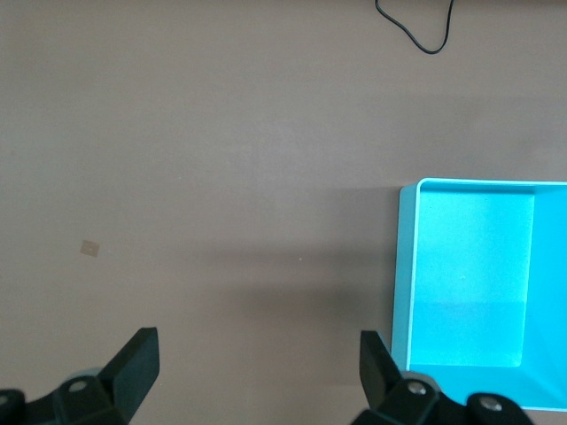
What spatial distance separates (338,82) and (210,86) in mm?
209

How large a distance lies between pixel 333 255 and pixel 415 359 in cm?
22.7

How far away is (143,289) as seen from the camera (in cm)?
58.0

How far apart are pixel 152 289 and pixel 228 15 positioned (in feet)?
1.541

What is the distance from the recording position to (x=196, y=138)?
0.562 metres

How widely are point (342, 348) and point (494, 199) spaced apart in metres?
0.355

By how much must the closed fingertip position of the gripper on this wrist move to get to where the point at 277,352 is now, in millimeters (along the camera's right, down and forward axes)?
(-3, 177, 419)

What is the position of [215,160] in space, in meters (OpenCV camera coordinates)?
(-0.115, -0.088, 0.564)

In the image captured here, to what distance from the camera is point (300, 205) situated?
0.567 m

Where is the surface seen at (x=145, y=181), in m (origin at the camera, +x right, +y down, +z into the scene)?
(-0.233, -0.055, 0.568)

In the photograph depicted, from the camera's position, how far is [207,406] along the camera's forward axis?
591 millimetres

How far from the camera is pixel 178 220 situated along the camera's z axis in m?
0.571

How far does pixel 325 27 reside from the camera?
54.8 centimetres

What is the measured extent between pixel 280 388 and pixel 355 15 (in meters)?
0.632

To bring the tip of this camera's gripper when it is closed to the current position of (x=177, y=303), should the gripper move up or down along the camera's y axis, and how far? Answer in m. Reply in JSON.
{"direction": "down", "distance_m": 0.092}

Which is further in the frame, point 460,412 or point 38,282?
point 38,282

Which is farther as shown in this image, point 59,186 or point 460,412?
point 59,186

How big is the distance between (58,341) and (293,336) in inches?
16.07

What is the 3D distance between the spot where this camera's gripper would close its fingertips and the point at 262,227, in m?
0.409

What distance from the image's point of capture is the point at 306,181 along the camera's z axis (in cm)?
56.4

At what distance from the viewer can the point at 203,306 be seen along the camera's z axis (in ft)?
1.903

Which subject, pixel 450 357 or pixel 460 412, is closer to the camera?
pixel 460 412

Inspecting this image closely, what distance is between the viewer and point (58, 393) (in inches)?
4.09

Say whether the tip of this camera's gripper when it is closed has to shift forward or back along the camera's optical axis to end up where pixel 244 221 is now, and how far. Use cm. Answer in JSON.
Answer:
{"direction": "forward", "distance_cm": 40.6}

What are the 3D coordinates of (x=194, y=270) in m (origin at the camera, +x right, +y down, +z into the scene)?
(-0.153, 0.095, 0.576)
